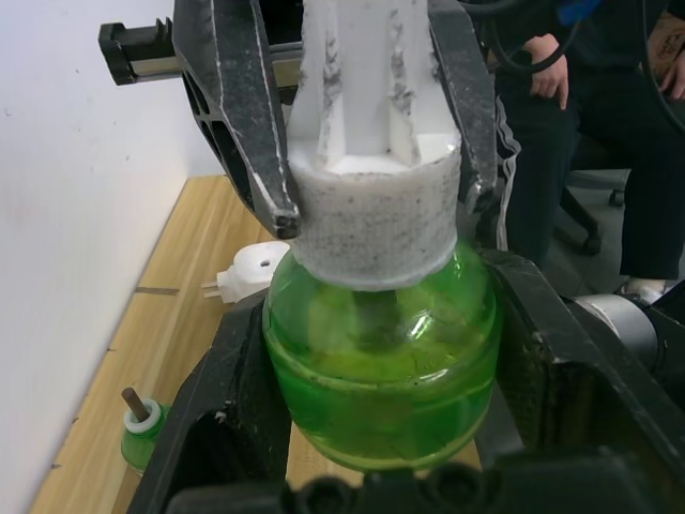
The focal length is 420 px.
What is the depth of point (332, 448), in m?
0.075
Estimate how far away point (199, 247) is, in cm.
47.3
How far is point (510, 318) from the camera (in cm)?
7.0
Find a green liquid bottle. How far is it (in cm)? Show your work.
Location: (386, 374)
Edge pixels: (274, 365), (496, 352)
Span in pixels = √((496 − 274)² + (365 − 352)²) = 222 px
True span ≈ 3.8 cm
Distance from the camera = focal length × true span / span in pixels = 420 × 3.8 / 222 = 7.2 cm
